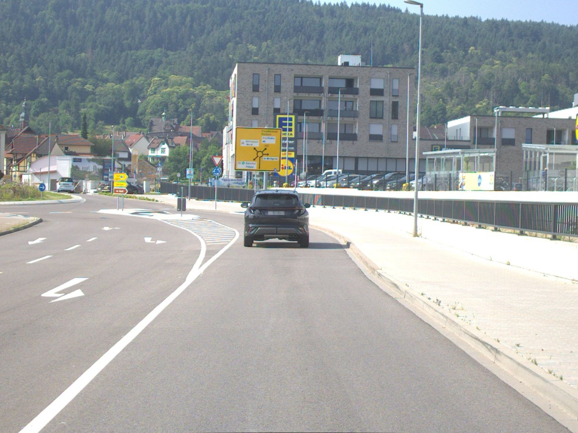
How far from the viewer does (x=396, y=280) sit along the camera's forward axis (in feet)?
69.0

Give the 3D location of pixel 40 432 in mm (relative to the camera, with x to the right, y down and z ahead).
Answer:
(-1618, 1397, 8071)

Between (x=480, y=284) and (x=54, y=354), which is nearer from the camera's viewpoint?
(x=54, y=354)

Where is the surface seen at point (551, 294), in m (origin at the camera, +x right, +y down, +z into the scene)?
(3.85, 1.13, 18.13)

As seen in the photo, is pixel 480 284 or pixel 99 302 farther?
pixel 480 284

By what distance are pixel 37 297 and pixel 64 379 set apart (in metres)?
8.24

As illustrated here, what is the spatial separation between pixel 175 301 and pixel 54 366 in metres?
6.65

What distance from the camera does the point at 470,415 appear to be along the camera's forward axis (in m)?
8.76

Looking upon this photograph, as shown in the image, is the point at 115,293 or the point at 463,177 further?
the point at 463,177

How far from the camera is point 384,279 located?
2262 cm

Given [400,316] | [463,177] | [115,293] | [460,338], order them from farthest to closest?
[463,177], [115,293], [400,316], [460,338]

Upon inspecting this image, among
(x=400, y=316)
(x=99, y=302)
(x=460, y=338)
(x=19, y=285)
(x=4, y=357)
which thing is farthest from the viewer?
(x=19, y=285)

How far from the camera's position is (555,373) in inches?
398

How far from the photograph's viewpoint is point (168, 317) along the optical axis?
1541 cm

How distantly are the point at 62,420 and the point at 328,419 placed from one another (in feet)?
5.98

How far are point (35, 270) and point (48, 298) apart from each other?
676cm

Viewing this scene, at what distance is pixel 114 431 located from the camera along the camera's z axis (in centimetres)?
807

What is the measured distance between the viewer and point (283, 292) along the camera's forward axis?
1946 cm

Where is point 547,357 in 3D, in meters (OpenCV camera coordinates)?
(2.30, 1.25, 11.01)

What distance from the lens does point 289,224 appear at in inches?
1350

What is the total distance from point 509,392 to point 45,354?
4500 mm

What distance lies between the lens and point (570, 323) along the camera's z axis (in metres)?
14.1

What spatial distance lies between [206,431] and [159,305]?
901 centimetres
